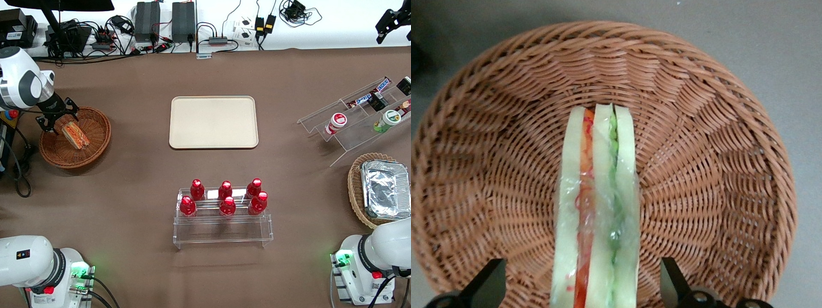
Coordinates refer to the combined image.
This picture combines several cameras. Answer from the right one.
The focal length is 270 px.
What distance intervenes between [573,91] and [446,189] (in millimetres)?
122

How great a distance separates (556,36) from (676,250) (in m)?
0.20

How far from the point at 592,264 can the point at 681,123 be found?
122 millimetres

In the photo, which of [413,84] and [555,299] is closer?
[555,299]

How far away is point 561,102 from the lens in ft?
0.71

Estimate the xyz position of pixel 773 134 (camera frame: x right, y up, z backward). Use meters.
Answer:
(0.108, 0.013, -0.186)

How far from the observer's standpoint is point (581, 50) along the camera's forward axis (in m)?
0.18

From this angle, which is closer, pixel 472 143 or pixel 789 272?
pixel 472 143

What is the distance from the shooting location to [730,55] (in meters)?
0.22

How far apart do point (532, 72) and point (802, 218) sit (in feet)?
0.87

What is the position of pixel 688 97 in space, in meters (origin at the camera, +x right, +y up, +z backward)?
(0.052, 0.041, -0.199)

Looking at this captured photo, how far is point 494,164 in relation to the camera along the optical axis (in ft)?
0.75

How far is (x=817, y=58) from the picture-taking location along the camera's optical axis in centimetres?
21.9

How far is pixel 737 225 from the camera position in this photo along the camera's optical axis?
232mm

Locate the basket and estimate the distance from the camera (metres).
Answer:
[710,193], 0.234 metres

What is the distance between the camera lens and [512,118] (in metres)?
0.22

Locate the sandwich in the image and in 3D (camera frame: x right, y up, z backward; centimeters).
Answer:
(599, 213), at (-1.1, -3.8, -17.3)

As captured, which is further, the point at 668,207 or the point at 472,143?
the point at 668,207

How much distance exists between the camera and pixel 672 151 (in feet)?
0.73
